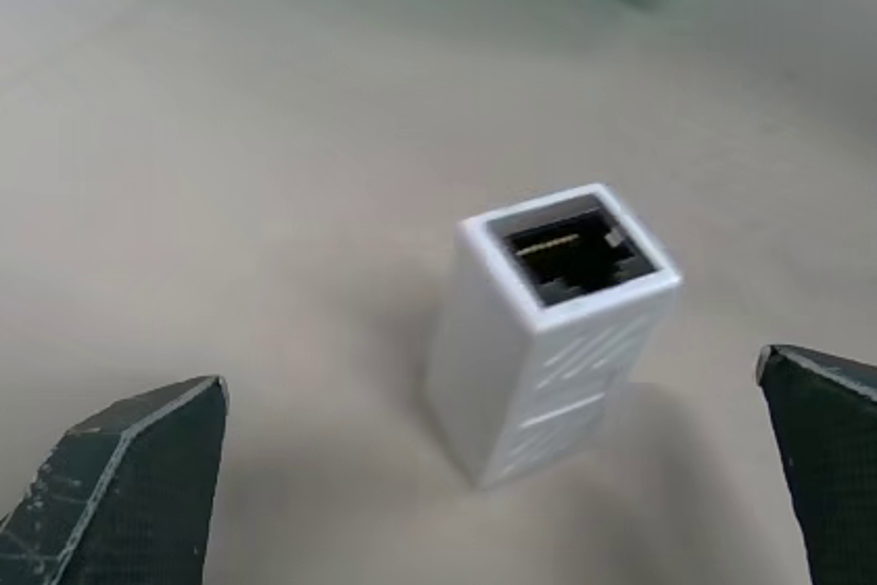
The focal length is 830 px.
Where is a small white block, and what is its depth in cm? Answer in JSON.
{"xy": [560, 291], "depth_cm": 9.3}
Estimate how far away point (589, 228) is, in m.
0.096
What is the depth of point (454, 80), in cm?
16.6
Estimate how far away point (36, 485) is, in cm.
6.8
